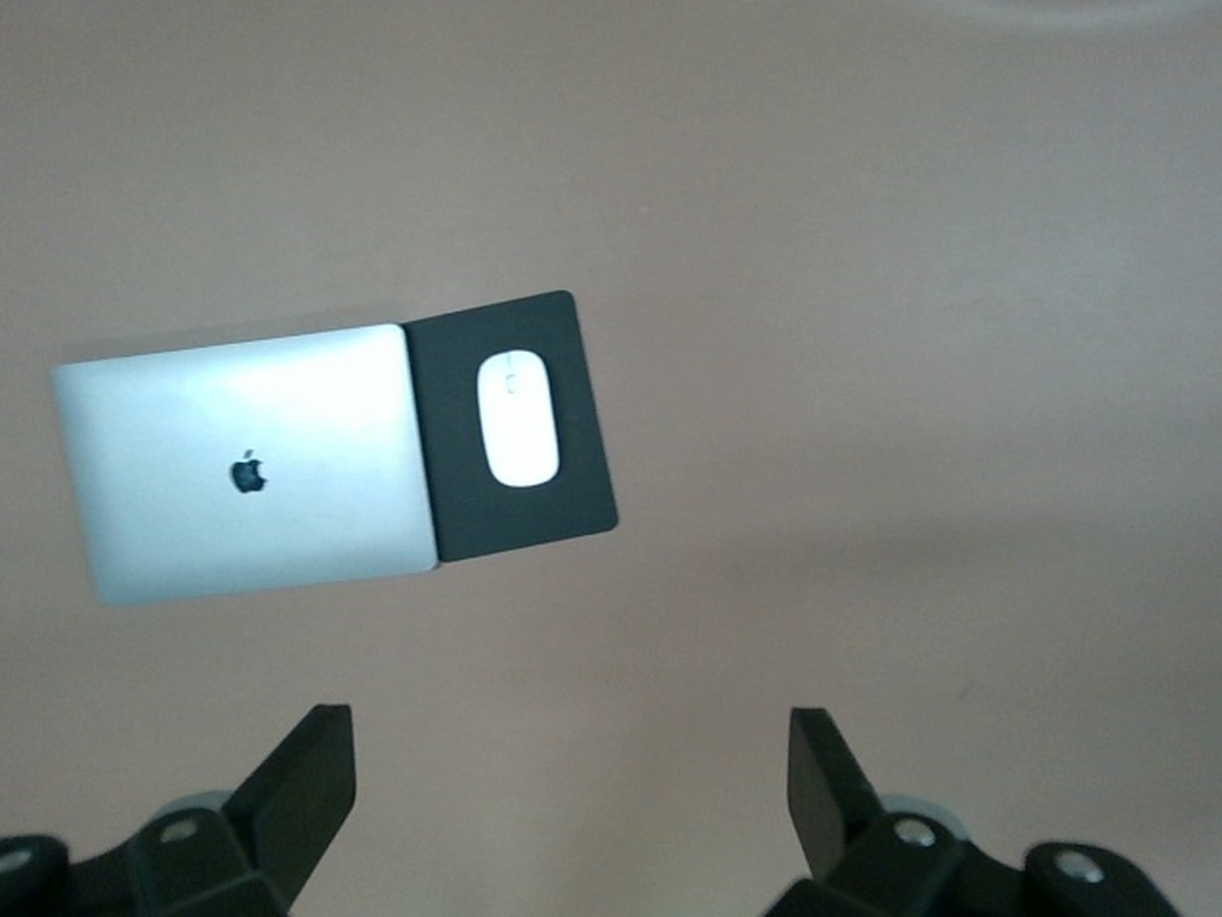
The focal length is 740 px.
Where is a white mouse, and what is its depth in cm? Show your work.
Location: (510, 383)
Edge pixels: (507, 353), (526, 485)
Size in the image = √((526 - 507)² + (485 - 353)²) = 133 px
Physical size ≈ 11.3 cm
Distance from the camera = focal length × physical size / size in the image = 740 × 11.3 / 133 = 62.9 cm
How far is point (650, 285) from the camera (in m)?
0.622
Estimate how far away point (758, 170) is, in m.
0.613
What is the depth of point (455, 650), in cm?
65.6
